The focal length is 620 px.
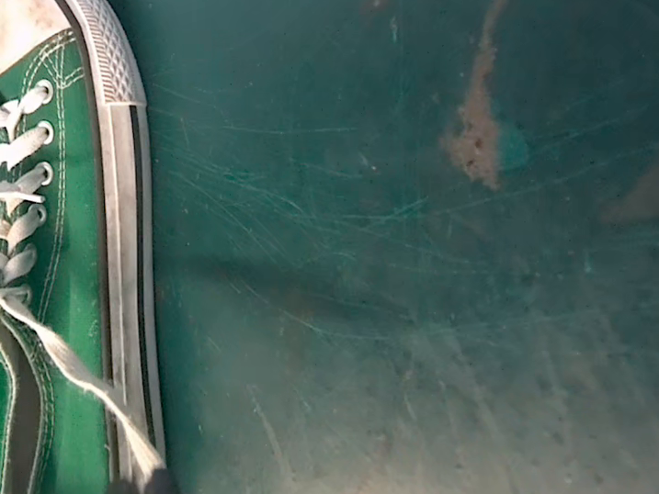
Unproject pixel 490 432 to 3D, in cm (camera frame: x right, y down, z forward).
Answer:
(3.6, 4.2, 18.5)

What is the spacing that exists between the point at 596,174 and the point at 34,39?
20.7cm

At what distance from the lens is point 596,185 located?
168 millimetres

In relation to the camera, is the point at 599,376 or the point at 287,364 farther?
the point at 287,364

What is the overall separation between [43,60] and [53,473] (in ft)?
0.513

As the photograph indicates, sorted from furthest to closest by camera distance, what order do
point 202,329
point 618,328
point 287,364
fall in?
1. point 202,329
2. point 287,364
3. point 618,328

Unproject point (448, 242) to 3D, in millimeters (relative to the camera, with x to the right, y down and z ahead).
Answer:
(29, -2, 187)

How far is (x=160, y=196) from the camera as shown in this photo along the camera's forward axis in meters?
0.251

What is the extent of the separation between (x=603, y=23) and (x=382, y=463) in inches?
4.78

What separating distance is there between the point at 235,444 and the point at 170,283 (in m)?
0.061

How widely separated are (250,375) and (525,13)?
0.440 feet

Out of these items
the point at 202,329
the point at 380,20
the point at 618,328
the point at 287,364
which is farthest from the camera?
the point at 202,329

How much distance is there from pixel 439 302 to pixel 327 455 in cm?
6.0

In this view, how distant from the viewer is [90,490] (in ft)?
0.738

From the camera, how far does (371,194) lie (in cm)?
19.9

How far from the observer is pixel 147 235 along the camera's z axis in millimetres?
250

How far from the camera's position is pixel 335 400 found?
0.686ft

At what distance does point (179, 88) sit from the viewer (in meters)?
0.243

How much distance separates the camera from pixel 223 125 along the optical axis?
230 mm

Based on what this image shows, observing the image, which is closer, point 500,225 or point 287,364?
point 500,225

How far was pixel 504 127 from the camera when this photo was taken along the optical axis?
178 millimetres

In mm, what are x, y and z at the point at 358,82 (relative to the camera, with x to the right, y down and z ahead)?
(8, -48, 199)

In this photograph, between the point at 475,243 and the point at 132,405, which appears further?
the point at 132,405
